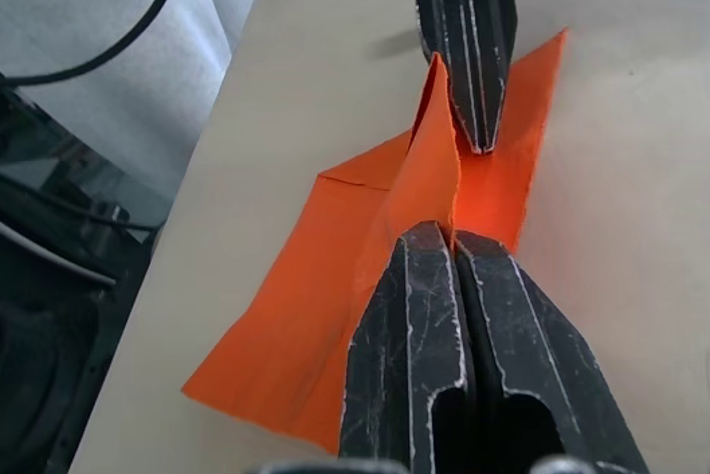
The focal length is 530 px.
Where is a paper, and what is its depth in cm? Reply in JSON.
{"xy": [273, 373], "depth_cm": 13.1}
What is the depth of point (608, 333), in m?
0.114
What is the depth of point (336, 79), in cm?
21.1
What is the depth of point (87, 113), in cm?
50.8
